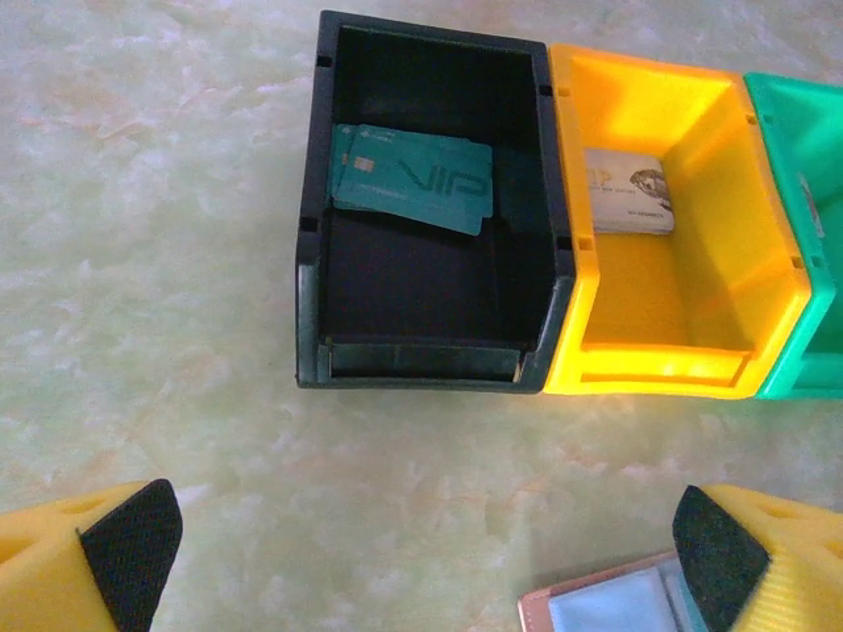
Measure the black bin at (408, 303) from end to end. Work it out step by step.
Real size ≈ 18.2 cm
Opposite edges: (432, 388), (440, 30)
Size in the image = √((440 − 432)² + (388 − 30)²) = 358 px
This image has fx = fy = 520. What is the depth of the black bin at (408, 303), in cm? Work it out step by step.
Distance = focal length × real size ÷ size in the image = 520 × 18.2 ÷ 358 = 26.4 cm
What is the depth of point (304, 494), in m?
0.25
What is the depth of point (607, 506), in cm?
27.3
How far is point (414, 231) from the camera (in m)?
0.31
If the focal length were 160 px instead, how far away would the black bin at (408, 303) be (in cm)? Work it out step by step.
Distance = focal length × real size ÷ size in the image = 160 × 18.2 ÷ 358 = 8.1 cm
